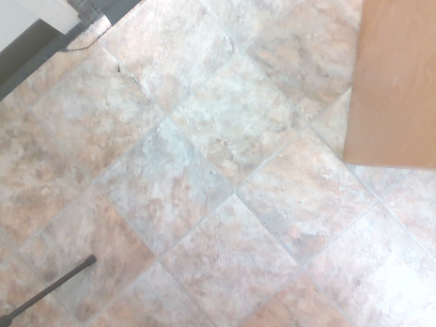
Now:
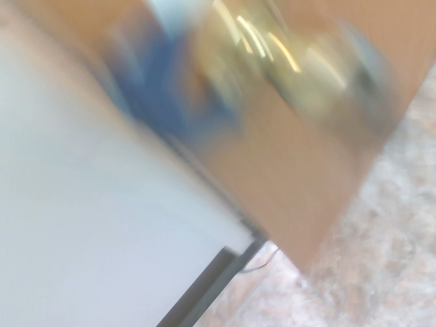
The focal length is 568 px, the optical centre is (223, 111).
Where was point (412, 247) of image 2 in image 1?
[230, 48]
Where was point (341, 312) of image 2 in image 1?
[154, 99]
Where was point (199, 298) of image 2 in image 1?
[16, 70]
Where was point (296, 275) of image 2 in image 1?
[117, 61]
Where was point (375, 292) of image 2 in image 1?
[188, 84]
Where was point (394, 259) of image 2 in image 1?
[212, 57]
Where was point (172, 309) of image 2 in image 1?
out of view
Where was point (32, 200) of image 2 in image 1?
out of view
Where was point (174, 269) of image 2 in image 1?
out of view
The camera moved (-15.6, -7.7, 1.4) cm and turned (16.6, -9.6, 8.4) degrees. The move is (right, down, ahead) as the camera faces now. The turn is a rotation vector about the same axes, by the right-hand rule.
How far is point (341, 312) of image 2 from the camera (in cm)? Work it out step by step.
Same point in image 1: (154, 99)
Lens distortion: small
With the camera's turn undone = (154, 99) rotated by (-16.6, 9.6, -8.4) degrees = (260, 270)
Shift in x = 260 - 341 = -81 px
Pixels from centre = 260 - 223 = 37 px
Depth = (focal length * move right - pixels from centre * move ahead) / shift = (568 * (-15.6) - 37 * 1.4) / (-81) = (-8860.8 - 51.8) / (-81) = -8912.6 / (-81) = 110.0 cm
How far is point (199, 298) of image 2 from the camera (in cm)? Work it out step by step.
Same point in image 1: (16, 70)
Lens distortion: small
With the camera's turn undone = (16, 70) rotated by (-16.6, 9.6, -8.4) degrees = (123, 258)
Shift in x = 123 - 199 = -76 px
Pixels from centre = 123 - 223 = -100 px
Depth = (focal length * move right - pixels from centre * move ahead) / shift = (568 * (-15.6) - (-100) * 1.4) / (-76) = (-8860.8 - (-140)) / (-76) = -8720.8 / (-76) = 114.7 cm
